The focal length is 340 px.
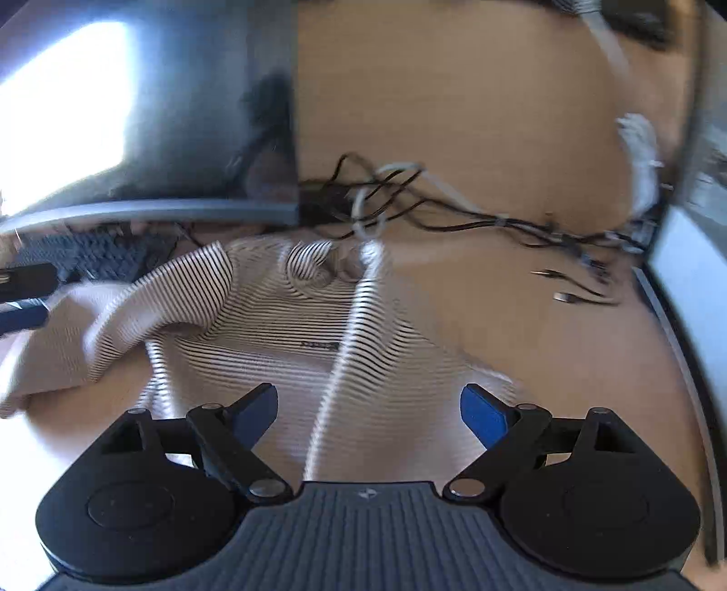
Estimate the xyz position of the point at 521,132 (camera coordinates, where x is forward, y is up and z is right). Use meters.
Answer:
(0.313, 0.203, 0.172)

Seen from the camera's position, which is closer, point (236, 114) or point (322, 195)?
point (236, 114)

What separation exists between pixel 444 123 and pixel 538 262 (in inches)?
7.32

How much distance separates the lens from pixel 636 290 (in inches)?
12.02

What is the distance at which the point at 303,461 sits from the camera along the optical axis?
173 millimetres

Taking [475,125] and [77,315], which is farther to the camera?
[475,125]

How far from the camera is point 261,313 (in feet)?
0.837

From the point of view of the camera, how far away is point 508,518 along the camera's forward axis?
1.83 inches

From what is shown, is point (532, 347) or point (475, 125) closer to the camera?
point (532, 347)

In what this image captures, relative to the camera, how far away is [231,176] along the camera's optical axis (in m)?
0.221

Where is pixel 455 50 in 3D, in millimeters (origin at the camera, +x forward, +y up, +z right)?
(270, 277, 92)

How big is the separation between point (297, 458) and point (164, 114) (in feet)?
0.887

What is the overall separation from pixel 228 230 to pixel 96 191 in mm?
175

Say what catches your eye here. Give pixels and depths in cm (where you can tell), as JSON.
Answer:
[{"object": "striped shirt", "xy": [282, 319]}, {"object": "monitor", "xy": [181, 136], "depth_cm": 21.0}, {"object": "dark keyboard", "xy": [91, 257], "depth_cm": 28.4}, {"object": "wooden desk", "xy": [499, 328], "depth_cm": 26.9}]

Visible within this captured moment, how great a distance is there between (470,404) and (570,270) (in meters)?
0.293

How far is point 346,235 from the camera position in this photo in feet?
1.202

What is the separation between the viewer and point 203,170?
22.4 cm

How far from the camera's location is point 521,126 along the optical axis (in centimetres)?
30.9
